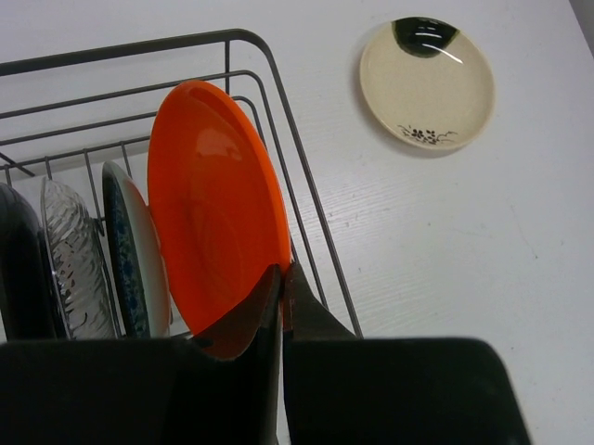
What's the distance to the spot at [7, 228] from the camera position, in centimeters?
18.6 centimeters
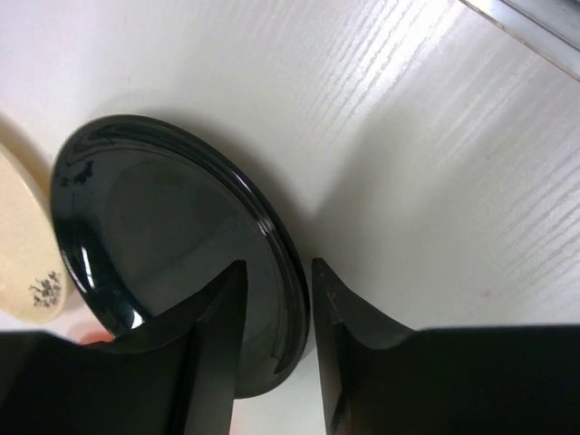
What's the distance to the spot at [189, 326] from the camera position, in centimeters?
8.0 centimeters
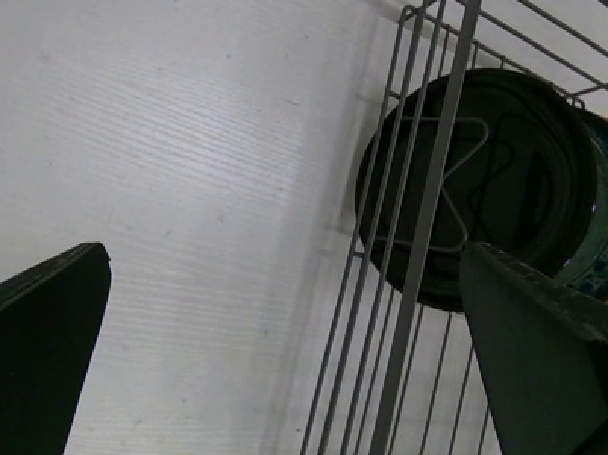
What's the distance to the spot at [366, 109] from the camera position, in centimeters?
40.9 centimeters
